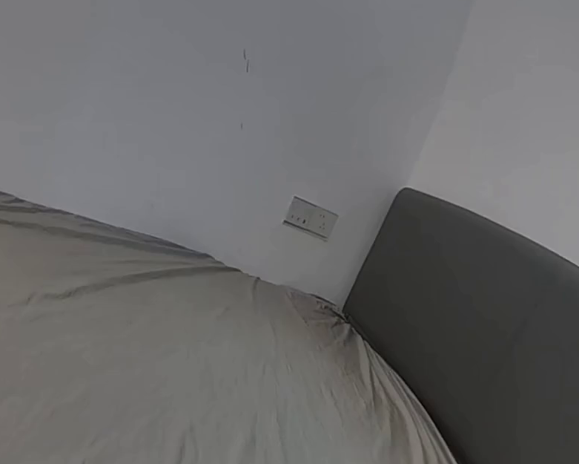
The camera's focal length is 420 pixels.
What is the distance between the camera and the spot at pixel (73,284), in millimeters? 787
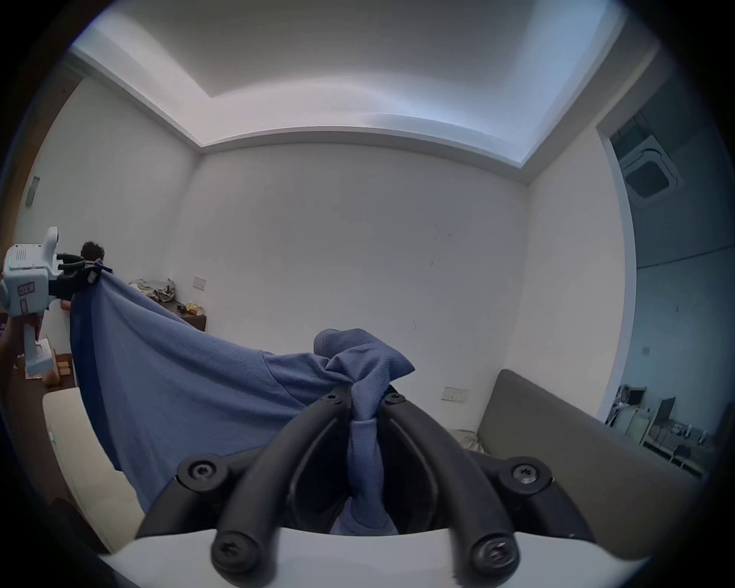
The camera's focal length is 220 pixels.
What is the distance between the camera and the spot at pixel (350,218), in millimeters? 1396
